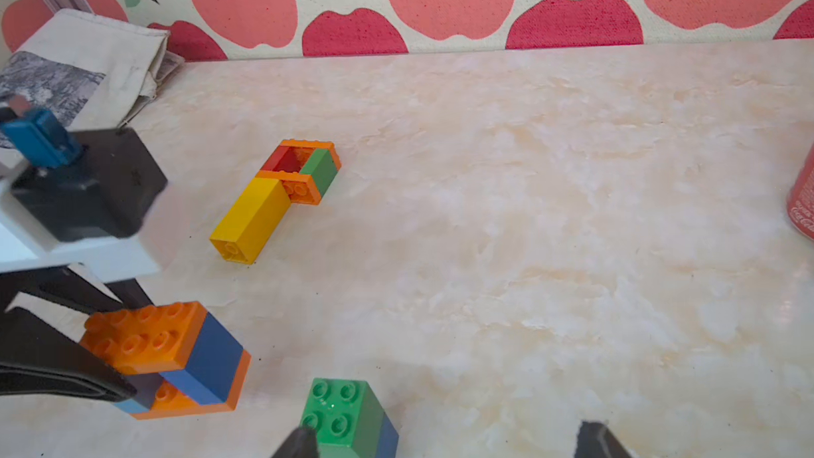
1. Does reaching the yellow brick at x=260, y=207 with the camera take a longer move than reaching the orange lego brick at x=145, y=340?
Yes
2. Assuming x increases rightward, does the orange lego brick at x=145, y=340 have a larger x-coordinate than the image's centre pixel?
No
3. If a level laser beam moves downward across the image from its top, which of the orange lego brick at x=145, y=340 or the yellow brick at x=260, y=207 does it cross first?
The yellow brick
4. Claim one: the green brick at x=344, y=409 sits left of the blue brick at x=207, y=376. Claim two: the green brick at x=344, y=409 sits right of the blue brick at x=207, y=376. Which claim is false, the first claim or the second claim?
The first claim
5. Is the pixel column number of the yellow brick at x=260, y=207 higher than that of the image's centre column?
No
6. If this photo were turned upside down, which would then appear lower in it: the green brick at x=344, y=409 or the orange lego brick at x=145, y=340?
The orange lego brick
